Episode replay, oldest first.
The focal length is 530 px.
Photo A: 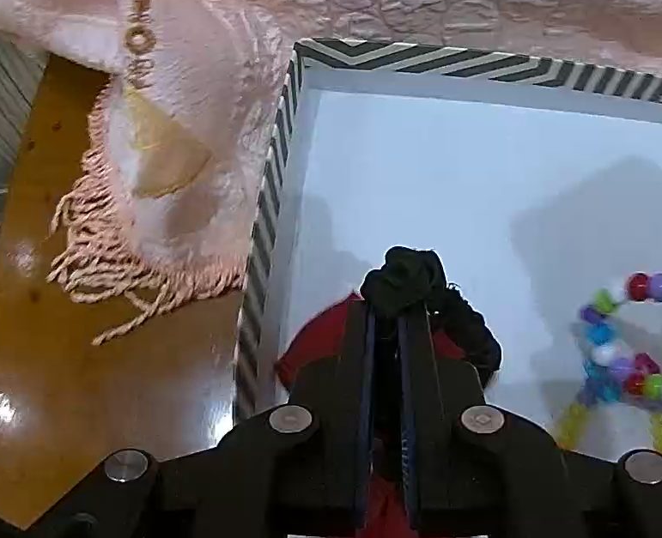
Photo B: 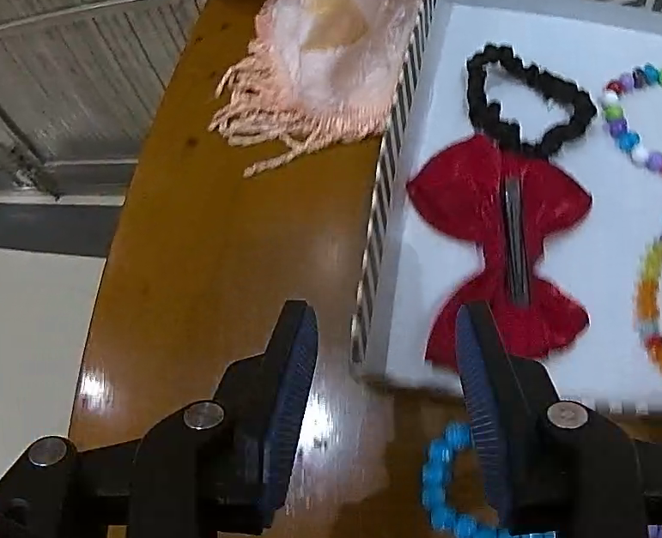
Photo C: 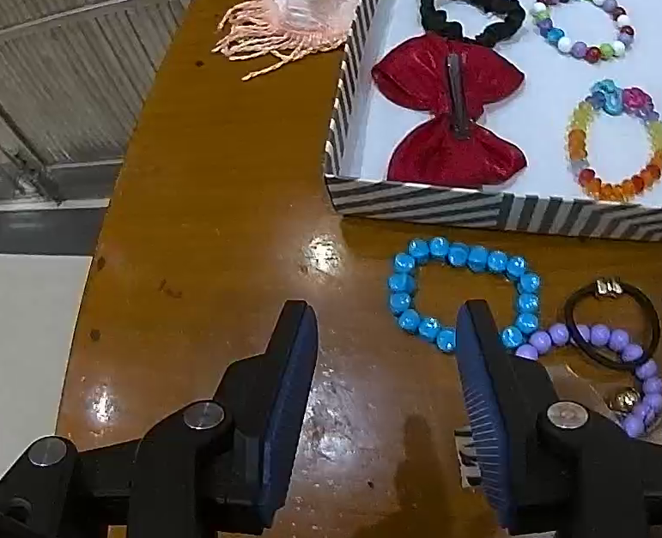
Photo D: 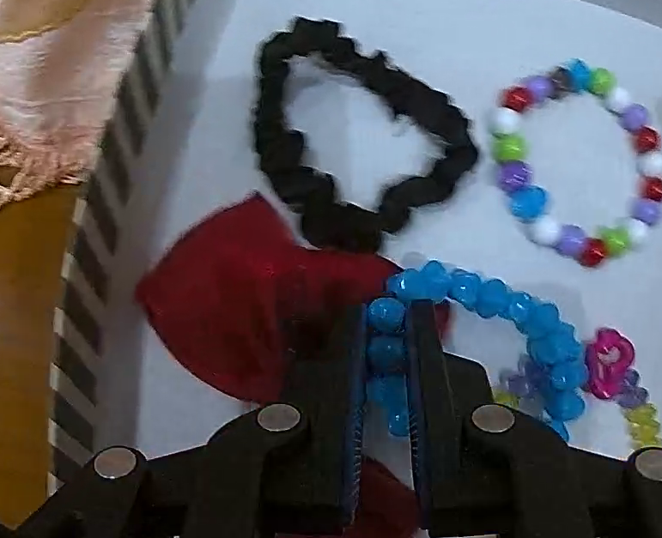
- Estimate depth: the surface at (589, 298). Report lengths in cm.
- 15.1 centimeters
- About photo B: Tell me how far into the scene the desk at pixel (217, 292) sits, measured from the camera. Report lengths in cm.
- 24.3 centimeters
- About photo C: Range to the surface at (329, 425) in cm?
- 21.8 centimeters
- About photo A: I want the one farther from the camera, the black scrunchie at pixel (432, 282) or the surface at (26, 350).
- the surface at (26, 350)
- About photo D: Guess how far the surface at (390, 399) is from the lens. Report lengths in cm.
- 12.5 centimeters
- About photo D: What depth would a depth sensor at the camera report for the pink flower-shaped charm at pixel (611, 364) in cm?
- 14.2 centimeters
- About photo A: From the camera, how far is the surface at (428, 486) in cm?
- 7.3 centimeters
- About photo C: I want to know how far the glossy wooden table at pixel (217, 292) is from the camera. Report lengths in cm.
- 25.3 centimeters
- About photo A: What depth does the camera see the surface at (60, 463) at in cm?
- 20.1 centimeters
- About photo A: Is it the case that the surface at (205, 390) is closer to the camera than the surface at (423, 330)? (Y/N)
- N
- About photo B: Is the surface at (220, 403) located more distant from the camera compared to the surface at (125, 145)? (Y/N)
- N
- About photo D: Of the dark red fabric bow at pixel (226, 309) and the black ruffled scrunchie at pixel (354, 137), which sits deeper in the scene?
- the black ruffled scrunchie
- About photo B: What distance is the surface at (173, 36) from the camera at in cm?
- 76.7 centimeters
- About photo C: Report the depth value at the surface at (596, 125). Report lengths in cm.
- 24.9 centimeters
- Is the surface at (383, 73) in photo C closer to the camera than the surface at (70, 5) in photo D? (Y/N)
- N
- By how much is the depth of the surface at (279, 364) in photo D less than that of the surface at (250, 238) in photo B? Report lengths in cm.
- 12.4 centimeters
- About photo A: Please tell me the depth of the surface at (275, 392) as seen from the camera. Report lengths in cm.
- 20.3 centimeters
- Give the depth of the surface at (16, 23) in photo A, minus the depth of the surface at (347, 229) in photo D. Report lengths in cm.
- 4.1 centimeters
